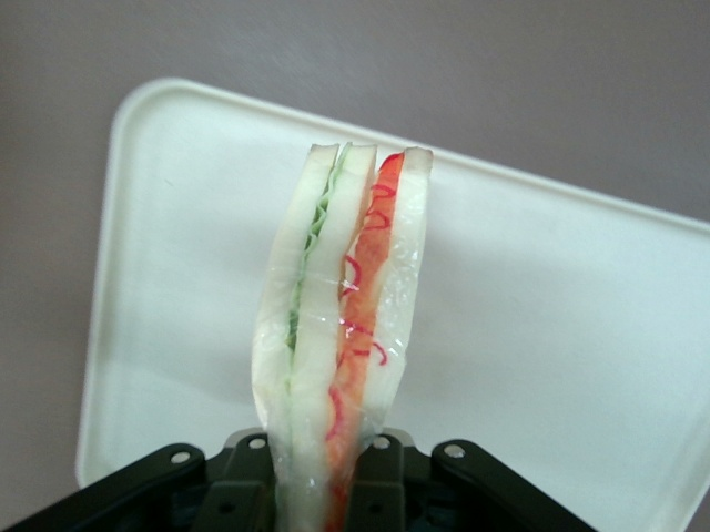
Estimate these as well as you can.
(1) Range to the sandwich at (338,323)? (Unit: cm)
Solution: It's 12.0 centimeters away.
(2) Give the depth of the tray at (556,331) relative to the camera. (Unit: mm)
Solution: Approximately 247 millimeters.
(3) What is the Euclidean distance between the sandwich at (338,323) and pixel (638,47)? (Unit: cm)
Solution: Roughly 21.1 centimeters.
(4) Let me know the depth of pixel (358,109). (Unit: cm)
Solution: The depth is 22.0 centimeters.
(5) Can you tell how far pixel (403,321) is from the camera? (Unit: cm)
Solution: The camera is 12.2 centimeters from pixel (403,321).
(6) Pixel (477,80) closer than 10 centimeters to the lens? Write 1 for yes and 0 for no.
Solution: 0
